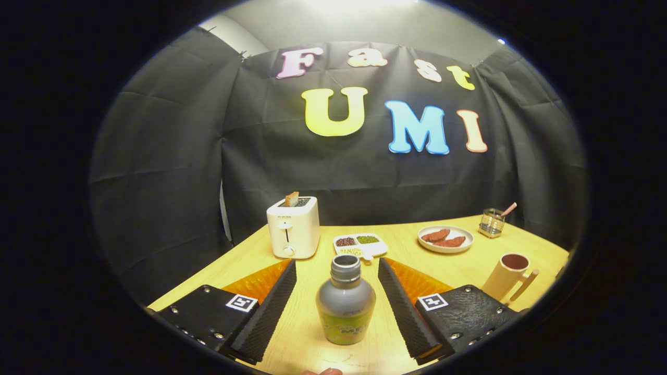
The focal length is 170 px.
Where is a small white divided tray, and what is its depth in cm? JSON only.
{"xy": [360, 245], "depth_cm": 51.1}
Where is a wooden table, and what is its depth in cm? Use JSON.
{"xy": [459, 271], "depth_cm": 30.5}
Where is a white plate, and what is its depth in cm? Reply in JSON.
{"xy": [445, 238], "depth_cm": 48.1}
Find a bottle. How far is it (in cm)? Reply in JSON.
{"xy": [346, 300], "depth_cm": 12.4}
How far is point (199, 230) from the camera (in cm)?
58.9
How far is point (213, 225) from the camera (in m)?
0.68
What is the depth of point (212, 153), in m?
0.67
